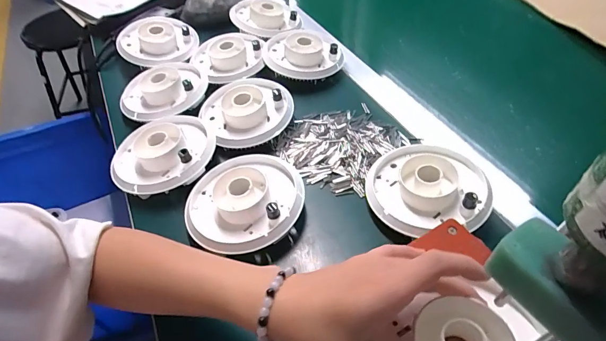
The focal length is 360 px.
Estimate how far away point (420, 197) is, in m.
0.361
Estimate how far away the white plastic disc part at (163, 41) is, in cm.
58.3
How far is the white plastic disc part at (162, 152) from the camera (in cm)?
43.1
